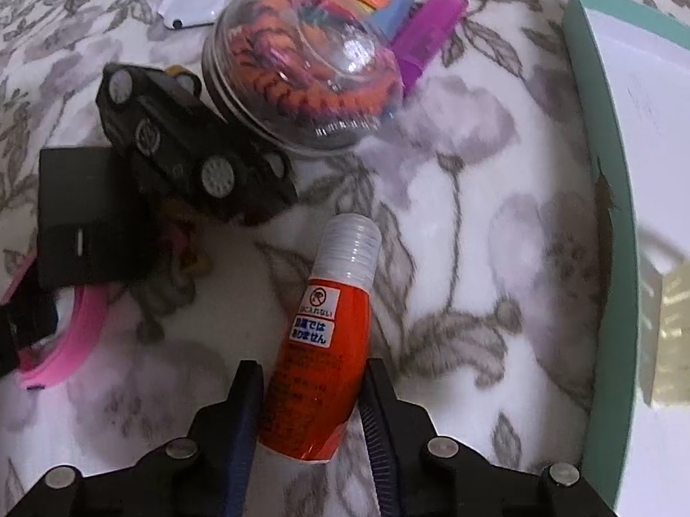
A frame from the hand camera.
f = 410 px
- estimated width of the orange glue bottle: 23 millimetres.
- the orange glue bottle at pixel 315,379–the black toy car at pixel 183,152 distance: 70 millimetres.
